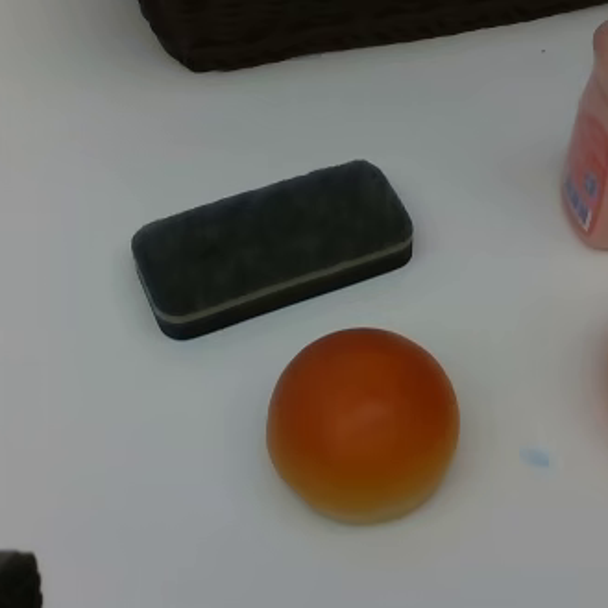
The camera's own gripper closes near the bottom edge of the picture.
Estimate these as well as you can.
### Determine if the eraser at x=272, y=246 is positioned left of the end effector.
yes

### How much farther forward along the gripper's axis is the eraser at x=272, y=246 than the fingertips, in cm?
29

